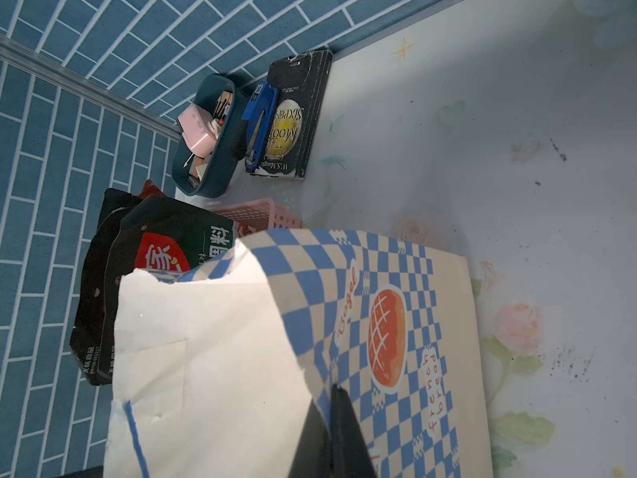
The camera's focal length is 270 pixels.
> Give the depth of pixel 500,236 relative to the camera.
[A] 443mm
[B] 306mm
B
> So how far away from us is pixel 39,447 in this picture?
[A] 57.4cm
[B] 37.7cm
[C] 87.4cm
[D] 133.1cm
A
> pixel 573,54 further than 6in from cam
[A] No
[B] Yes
B
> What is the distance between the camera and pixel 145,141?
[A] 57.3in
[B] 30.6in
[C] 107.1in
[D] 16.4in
B
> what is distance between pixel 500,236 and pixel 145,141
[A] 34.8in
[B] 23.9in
A
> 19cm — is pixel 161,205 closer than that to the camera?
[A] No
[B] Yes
A
